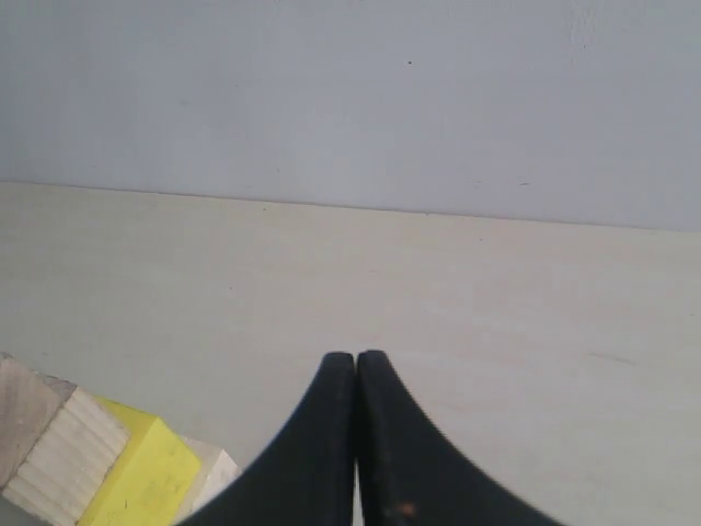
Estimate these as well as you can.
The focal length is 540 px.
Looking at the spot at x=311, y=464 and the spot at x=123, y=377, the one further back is the spot at x=123, y=377.
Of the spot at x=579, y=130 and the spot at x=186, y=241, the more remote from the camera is the spot at x=186, y=241.
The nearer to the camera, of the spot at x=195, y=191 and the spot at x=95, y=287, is the spot at x=95, y=287.
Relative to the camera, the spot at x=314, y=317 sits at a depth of 499 mm.
